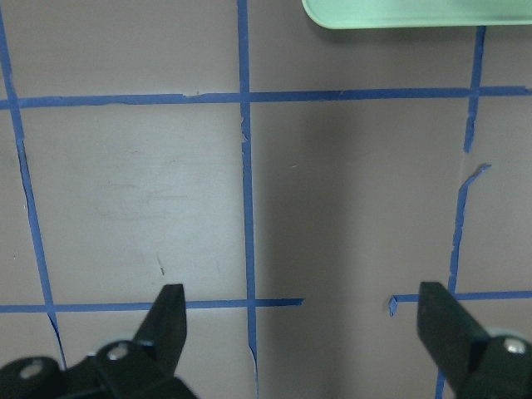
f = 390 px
Shift needed to aim at the mint-green tray at <335, 14>, excluding any forward motion? [cm] Round it. Answer: right 4, up 17
How much more forward travel do the fingers need to be level with the mint-green tray at <335, 14>? [cm] Round it. Digits only. Answer: 26
